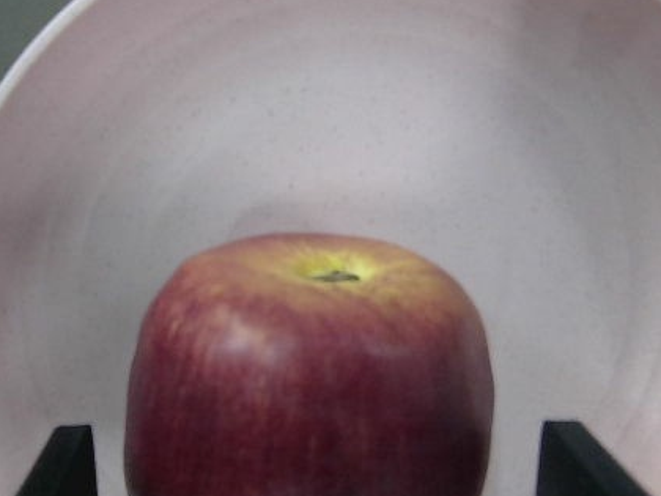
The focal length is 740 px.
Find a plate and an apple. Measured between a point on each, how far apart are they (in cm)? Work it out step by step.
Plate: pixel (443, 74), depth: about 16.7 cm
Apple: pixel (309, 397), depth: about 12.2 cm
Difference across the image: about 7.3 cm
Depth difference = 16.7 - 12.2 = 4.5 cm
Straight-line distance = sqrt(difference across the image^2 + depth difference^2) = sqrt(7.3^2 + 4.5^2) = 8.6 cm
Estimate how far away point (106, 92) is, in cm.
16.2
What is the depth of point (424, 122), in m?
0.172
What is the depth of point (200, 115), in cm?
17.1
